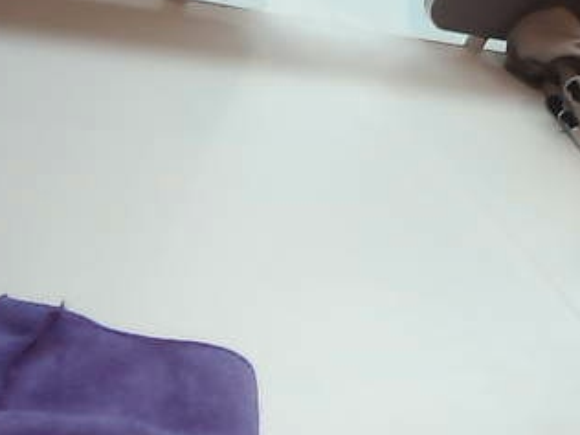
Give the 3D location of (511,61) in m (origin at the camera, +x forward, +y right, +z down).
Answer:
(1.032, 0.271, -0.191)

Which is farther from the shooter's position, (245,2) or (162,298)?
(245,2)

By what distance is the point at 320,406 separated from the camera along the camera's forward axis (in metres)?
0.478

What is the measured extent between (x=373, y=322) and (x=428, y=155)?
0.265 meters

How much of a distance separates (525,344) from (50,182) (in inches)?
13.84

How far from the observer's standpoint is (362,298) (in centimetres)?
57.3

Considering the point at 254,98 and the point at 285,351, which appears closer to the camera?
the point at 285,351

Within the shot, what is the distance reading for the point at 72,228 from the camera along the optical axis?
51.9 centimetres

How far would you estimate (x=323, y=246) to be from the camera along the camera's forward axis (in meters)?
0.603

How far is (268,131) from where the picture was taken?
700mm

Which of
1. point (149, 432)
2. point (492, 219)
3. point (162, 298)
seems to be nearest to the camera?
point (149, 432)

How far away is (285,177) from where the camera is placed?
25.77 inches

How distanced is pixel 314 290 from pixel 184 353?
0.143 meters

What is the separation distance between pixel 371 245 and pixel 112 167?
0.646 ft

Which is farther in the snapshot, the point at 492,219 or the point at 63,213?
the point at 492,219

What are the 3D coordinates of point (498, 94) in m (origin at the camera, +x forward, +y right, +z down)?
(0.958, 0.238, -0.140)

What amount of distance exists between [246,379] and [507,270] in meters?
0.310

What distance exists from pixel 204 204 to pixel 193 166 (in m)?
0.044

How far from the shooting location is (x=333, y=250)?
60.3 cm

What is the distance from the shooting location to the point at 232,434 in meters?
0.407

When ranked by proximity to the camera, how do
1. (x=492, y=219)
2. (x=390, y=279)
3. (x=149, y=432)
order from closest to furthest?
(x=149, y=432)
(x=390, y=279)
(x=492, y=219)

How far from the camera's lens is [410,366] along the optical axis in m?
0.536

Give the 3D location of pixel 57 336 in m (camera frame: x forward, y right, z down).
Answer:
(0.417, -0.116, 0.060)
